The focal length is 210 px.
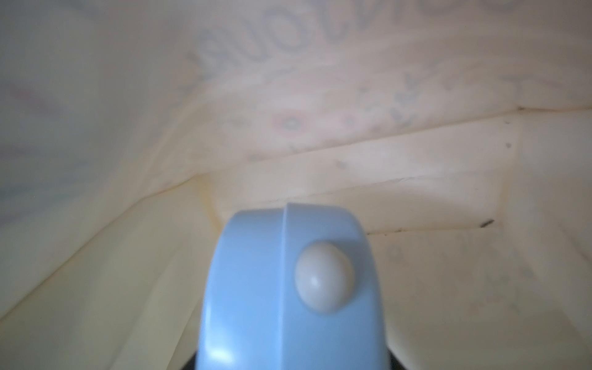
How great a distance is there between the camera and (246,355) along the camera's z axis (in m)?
0.049

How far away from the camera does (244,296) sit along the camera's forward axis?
0.046m

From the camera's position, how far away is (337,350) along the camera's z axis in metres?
0.048

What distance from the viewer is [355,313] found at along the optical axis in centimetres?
5.3

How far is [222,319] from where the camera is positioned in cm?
5.4
